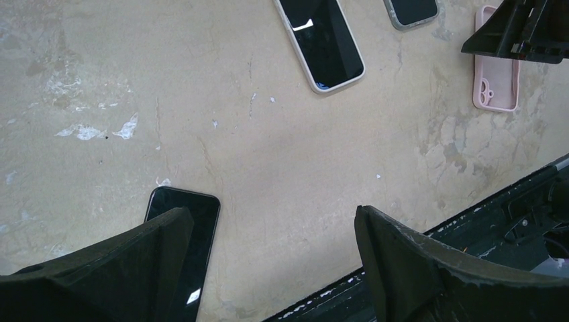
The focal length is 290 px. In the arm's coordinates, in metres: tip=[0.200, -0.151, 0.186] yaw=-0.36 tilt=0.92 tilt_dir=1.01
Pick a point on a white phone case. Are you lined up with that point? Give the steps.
White phone case: pixel (319, 90)
Going straight down, the gripper lands at: (239, 195)
Error right in the picture ~ 0.090 m
Error up in the picture ~ 0.122 m
Picture right, in the arm's axes = (cos(yaw), sin(yaw)) = (cos(-0.36), sin(-0.36)) = (0.936, -0.352)
Picture up, in the arm's axes = (-sin(yaw), cos(yaw)) = (0.352, 0.936)
Move = error right * picture right + error up * picture up = 0.090 * (0.936, -0.352) + 0.122 * (0.352, 0.936) = (0.127, 0.083) m
Target = tip + move = (0.200, -0.151) + (0.127, 0.083) = (0.327, -0.068) m
Distance to move = sqrt(0.127**2 + 0.083**2) = 0.152 m
Lined up (within 0.02 m)? 0.152 >= 0.02, so no
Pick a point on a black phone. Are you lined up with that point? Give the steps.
Black phone: pixel (411, 13)
Going straight down, the gripper lands at: (239, 195)
Error right in the picture ~ 0.220 m
Error up in the picture ~ 0.240 m
Picture right, in the arm's axes = (cos(yaw), sin(yaw)) = (cos(-0.36), sin(-0.36)) = (0.936, -0.352)
Picture up, in the arm's axes = (-sin(yaw), cos(yaw)) = (0.352, 0.936)
Move = error right * picture right + error up * picture up = 0.220 * (0.936, -0.352) + 0.240 * (0.352, 0.936) = (0.290, 0.147) m
Target = tip + move = (0.200, -0.151) + (0.290, 0.147) = (0.490, -0.004) m
Distance to move = sqrt(0.290**2 + 0.147**2) = 0.325 m
Lined up (within 0.02 m)? 0.325 >= 0.02, so no
